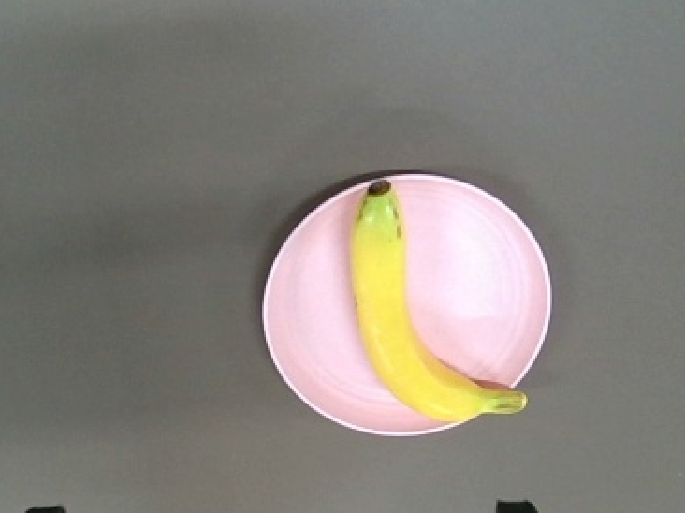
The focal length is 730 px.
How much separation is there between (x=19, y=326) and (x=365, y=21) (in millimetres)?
324

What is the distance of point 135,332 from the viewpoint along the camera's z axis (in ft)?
1.720

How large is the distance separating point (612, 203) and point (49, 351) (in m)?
0.417

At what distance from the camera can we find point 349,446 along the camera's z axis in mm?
570

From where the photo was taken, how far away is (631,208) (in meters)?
0.506

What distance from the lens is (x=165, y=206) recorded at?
49.1cm

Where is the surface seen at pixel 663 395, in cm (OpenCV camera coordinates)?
(24.9, 10.8, 56.5)

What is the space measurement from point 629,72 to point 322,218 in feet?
0.725

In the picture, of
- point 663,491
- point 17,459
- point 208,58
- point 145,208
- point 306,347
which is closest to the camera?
point 208,58

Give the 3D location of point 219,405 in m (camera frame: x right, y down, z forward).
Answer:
(-0.094, 0.113, 0.551)

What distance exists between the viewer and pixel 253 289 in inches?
20.33

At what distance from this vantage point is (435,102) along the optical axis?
47.2 centimetres

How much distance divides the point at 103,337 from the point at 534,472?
35.4cm

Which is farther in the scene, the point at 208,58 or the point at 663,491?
the point at 663,491

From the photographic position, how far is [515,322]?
0.529 m

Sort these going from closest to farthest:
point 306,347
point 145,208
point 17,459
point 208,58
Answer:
point 208,58 < point 145,208 < point 306,347 < point 17,459

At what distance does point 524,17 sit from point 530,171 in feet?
0.330

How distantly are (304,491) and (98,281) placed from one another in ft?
0.772

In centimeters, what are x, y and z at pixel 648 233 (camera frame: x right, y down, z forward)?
(21.6, -1.6, 51.3)

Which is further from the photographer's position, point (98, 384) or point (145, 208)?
point (98, 384)

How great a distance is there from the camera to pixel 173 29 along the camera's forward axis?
448mm

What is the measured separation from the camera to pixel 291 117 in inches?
18.58

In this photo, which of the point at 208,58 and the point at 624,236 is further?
the point at 624,236
